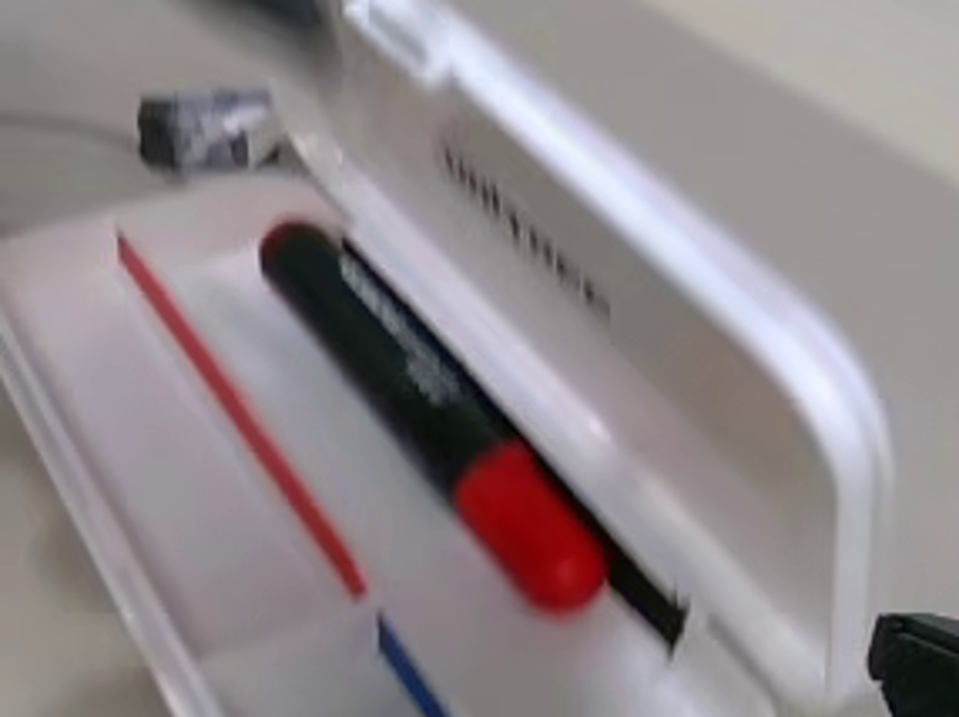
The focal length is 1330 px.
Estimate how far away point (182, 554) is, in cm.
25.5
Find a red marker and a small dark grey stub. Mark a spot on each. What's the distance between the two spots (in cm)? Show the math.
Red marker: at (454, 433), depth: about 25.5 cm
Small dark grey stub: at (209, 122), depth: about 34.0 cm
Difference across the image: about 10.4 cm
Depth difference = 34.0 - 25.5 = 8.5 cm
Straight-line distance = sqrt(difference across the image^2 + depth difference^2) = sqrt(10.4^2 + 8.5^2) = 13.4 cm
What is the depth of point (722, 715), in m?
0.227
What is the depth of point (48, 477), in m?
0.269
